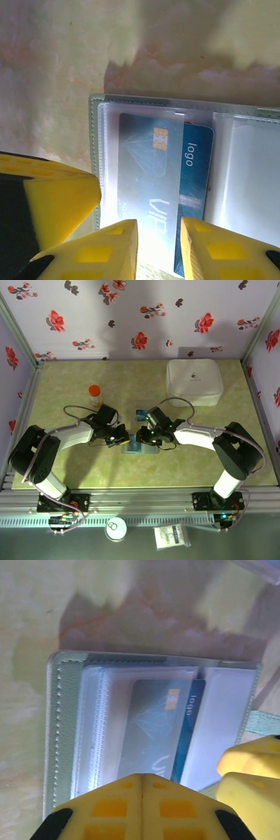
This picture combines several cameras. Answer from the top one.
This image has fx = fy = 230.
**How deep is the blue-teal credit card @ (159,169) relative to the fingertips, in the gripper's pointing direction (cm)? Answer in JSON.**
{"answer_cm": 3.1}

